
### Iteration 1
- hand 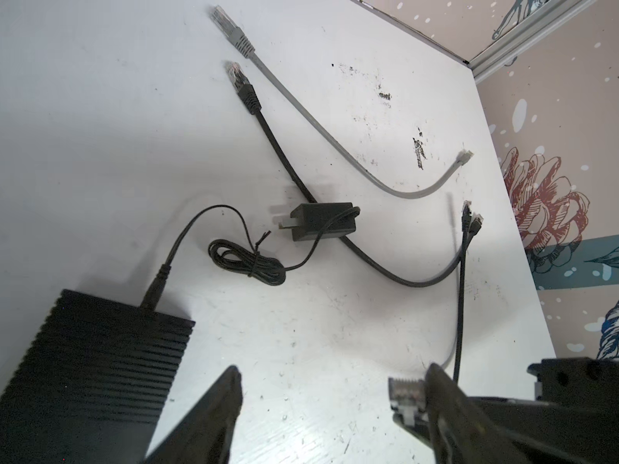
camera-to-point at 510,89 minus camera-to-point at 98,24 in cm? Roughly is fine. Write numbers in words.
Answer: thirty-five centimetres
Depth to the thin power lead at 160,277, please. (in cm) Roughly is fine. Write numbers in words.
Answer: seventeen centimetres
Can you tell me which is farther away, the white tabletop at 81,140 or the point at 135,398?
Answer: the white tabletop at 81,140

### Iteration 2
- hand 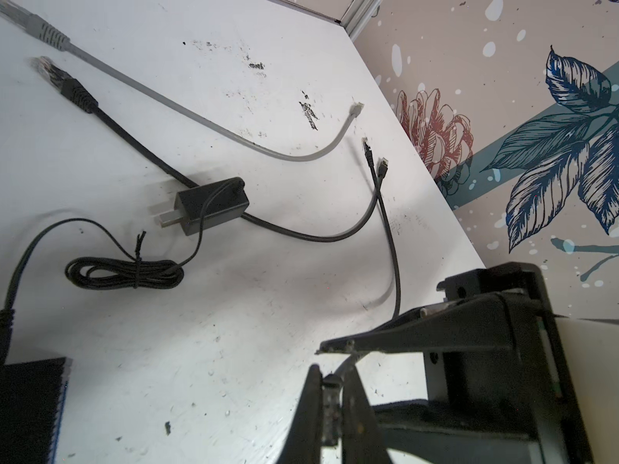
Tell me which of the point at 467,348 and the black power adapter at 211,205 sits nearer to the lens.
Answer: the point at 467,348
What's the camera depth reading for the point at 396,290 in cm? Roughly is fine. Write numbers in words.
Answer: thirty-five centimetres
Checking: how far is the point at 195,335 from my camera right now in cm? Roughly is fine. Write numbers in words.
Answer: twenty-one centimetres

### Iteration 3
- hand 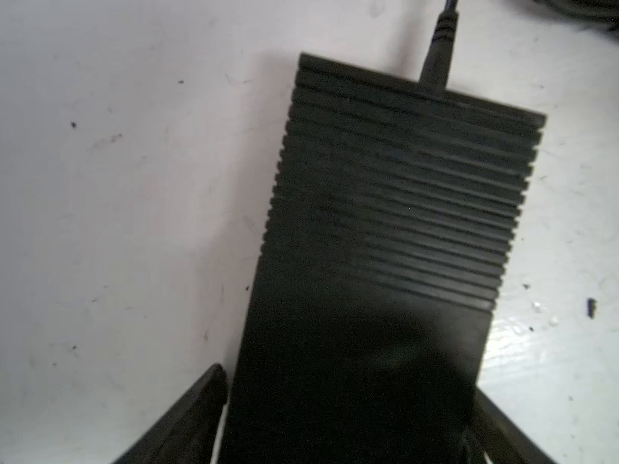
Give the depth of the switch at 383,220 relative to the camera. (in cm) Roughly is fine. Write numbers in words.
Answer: seven centimetres
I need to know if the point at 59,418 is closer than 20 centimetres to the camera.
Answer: yep

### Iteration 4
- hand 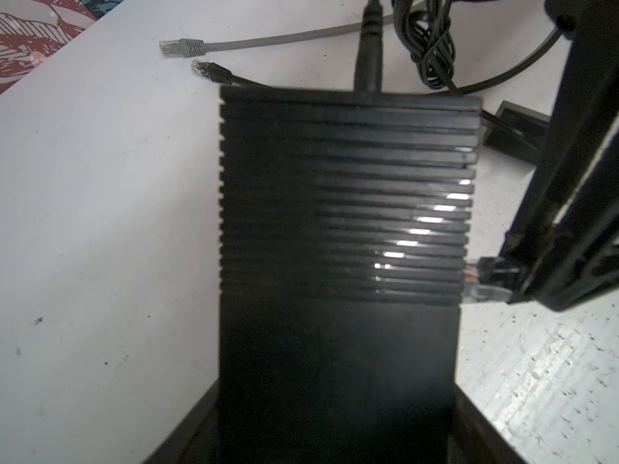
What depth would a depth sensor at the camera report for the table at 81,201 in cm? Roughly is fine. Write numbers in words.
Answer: twenty-six centimetres
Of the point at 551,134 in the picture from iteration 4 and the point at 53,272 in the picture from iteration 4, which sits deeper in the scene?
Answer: the point at 53,272 in the picture from iteration 4
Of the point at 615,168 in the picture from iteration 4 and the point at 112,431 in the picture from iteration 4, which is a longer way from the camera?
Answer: the point at 112,431 in the picture from iteration 4
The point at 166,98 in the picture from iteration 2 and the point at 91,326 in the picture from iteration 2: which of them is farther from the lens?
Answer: the point at 166,98 in the picture from iteration 2
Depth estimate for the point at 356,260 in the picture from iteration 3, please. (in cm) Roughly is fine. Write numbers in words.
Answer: seven centimetres
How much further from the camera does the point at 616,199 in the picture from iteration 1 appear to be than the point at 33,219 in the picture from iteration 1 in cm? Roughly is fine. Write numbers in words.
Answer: twenty-seven centimetres
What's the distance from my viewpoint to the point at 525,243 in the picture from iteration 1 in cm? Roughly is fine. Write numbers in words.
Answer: fifty-six centimetres
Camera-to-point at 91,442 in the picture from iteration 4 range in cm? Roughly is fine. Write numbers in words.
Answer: twenty centimetres
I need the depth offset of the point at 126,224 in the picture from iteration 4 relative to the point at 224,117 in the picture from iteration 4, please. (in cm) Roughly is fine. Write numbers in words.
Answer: seventeen centimetres
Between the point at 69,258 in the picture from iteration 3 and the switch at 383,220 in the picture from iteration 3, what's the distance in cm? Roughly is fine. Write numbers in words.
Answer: eleven centimetres
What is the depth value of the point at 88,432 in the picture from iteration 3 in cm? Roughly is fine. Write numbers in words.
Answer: eleven centimetres
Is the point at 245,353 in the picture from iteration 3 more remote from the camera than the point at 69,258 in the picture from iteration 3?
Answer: nope
